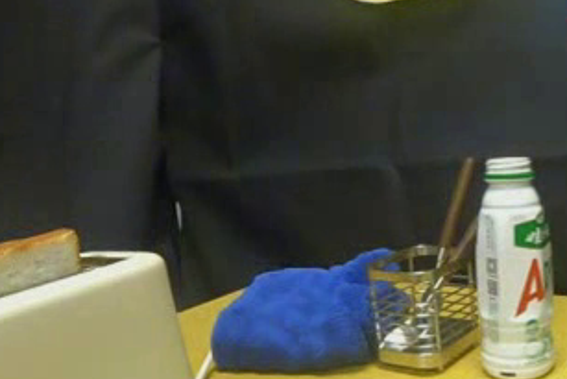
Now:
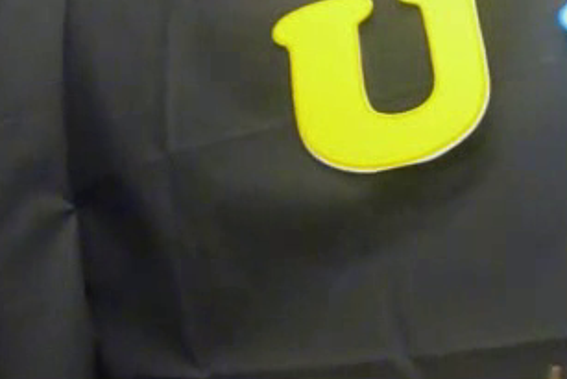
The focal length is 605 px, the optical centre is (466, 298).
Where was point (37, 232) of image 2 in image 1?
[125, 59]
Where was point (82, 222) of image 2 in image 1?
[164, 53]
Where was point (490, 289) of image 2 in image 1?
[471, 112]
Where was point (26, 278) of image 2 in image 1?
[105, 98]
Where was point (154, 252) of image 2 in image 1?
[213, 78]
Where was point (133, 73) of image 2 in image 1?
out of view
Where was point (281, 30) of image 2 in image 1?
out of view
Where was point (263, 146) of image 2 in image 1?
out of view
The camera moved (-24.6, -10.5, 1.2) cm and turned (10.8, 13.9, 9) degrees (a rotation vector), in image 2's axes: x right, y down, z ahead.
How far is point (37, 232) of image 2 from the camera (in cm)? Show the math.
Match in image 1: (125, 59)
Lens distortion: too large to triangulate
Depth ≈ 83.9 cm
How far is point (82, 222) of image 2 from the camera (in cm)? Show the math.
Match in image 1: (164, 53)
Lens distortion: too large to triangulate
Depth ≈ 91.4 cm
